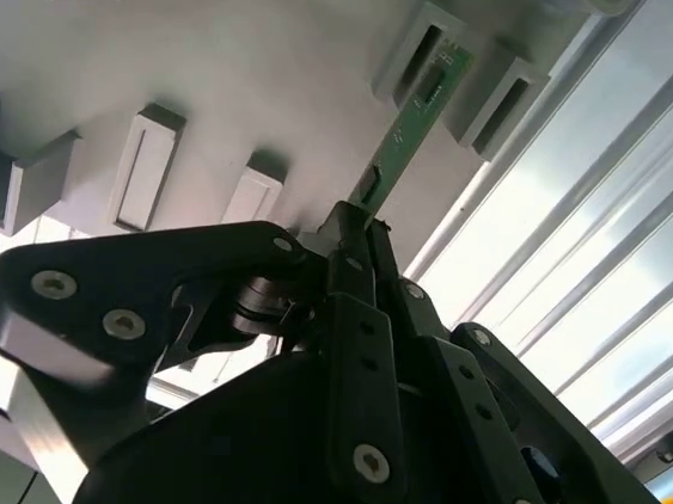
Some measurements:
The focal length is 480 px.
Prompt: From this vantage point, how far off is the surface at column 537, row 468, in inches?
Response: Approx. 4 inches.

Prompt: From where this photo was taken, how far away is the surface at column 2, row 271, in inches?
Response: Approx. 3 inches.

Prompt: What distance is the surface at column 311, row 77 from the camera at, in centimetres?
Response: Approx. 19 centimetres.

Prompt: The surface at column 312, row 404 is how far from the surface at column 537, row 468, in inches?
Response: Approx. 2 inches.

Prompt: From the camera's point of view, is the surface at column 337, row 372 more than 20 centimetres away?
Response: Nope.

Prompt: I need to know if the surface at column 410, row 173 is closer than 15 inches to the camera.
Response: Yep.

